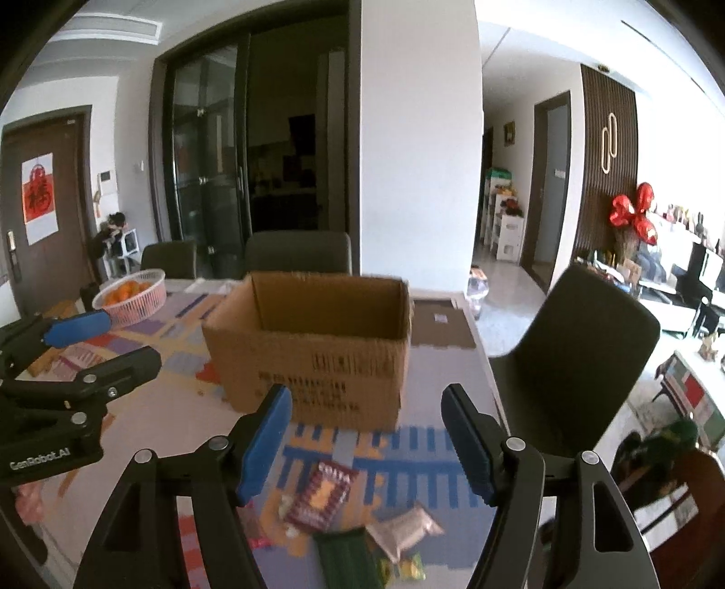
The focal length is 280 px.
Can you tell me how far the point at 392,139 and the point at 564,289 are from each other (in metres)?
1.012

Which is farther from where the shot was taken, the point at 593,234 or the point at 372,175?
the point at 593,234

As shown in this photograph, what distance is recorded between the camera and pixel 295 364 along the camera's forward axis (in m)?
0.276

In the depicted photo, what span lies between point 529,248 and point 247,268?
3.308 meters

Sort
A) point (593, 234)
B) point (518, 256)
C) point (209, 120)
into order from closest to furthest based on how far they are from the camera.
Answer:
point (209, 120) → point (593, 234) → point (518, 256)

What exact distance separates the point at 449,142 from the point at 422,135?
13.6cm

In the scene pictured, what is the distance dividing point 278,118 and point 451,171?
3.539ft

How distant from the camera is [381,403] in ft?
0.964

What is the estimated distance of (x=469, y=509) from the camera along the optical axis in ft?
0.748

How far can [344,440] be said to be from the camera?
319 millimetres

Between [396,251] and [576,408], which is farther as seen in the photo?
[396,251]

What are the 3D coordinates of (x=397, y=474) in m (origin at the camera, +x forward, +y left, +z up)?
(0.276, -0.034, -0.183)

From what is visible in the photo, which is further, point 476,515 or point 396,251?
point 396,251

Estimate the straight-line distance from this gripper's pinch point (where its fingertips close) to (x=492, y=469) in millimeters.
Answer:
78

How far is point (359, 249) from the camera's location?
144.2 cm

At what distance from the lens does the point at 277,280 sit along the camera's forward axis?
39.0 cm

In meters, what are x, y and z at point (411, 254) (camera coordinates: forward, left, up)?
(1.416, -0.233, 0.296)

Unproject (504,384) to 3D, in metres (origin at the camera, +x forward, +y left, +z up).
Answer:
(0.691, -0.381, -0.202)

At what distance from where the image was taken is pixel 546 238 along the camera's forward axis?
2770mm

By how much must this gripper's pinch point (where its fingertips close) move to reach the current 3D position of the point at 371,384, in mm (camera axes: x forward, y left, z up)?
(150, -4, -38)

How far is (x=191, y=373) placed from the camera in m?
0.411

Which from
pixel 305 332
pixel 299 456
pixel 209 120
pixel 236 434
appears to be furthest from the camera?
pixel 209 120

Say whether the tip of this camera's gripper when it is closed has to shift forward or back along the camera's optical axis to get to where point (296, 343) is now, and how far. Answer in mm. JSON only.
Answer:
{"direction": "forward", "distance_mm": 132}

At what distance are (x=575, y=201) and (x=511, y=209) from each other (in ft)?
4.465

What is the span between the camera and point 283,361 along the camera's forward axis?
0.277m

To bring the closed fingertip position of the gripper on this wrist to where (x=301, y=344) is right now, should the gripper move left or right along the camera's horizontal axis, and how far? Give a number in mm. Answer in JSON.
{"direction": "left", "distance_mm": 63}

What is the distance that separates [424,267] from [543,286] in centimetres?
194.8
